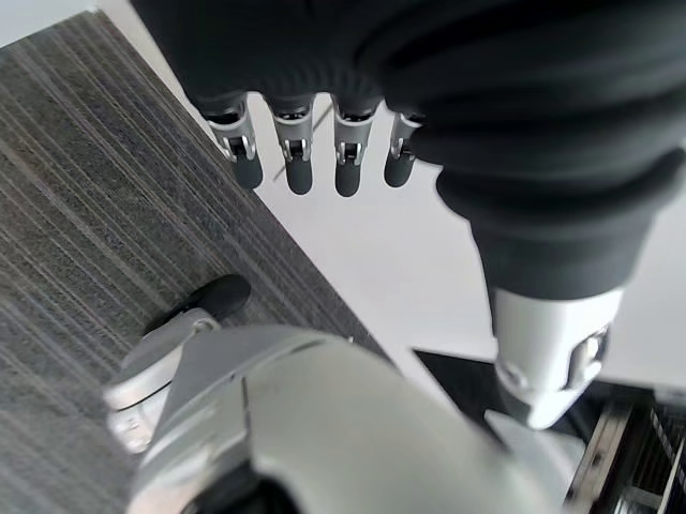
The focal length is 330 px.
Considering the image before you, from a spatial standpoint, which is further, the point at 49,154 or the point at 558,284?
the point at 49,154

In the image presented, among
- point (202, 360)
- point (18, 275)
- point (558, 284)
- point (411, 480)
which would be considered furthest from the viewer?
point (18, 275)

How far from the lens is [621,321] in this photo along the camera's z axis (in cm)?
32.7

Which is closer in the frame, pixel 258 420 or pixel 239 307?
pixel 258 420

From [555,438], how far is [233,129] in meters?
0.64

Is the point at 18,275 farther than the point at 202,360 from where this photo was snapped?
Yes

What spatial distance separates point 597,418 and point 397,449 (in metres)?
0.48

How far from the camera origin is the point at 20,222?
0.50 meters

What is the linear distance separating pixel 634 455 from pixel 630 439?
0.02 metres

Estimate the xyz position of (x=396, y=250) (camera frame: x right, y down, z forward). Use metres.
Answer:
(0.071, -0.039, 0.511)

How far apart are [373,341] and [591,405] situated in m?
0.41

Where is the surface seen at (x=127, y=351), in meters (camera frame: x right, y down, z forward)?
(-0.363, 0.124, 0.549)

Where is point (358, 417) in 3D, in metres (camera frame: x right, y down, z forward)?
(0.003, 0.042, 0.100)

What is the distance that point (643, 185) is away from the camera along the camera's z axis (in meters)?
0.05

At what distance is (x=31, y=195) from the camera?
20.04 inches

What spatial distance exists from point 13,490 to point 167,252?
40.8cm

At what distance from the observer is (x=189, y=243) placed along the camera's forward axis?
602 mm

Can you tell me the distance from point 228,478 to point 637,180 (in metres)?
0.11

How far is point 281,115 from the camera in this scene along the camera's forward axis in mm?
132

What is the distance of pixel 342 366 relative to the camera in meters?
0.12

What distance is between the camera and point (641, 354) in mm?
336

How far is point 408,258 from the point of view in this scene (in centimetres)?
50.2

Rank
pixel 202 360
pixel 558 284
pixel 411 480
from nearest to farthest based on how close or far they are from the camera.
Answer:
pixel 558 284 → pixel 411 480 → pixel 202 360
